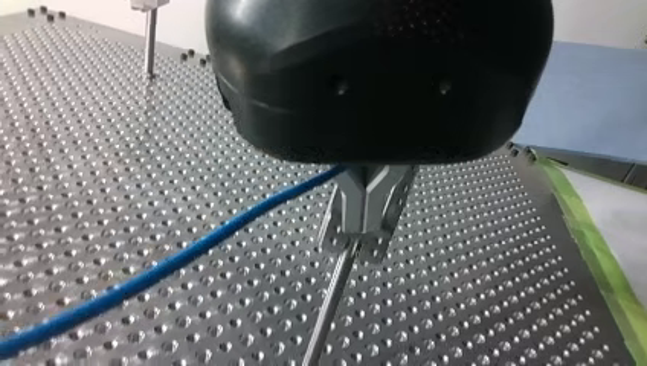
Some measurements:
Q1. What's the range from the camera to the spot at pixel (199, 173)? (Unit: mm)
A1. 439 mm.

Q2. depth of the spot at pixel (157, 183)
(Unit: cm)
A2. 41.0 cm.

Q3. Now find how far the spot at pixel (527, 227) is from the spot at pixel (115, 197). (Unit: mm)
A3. 418 mm.

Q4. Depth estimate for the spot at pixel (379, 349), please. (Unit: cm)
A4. 30.7 cm.

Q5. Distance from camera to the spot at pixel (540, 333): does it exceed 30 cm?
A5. Yep.

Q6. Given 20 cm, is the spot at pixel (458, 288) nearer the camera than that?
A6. Nope.

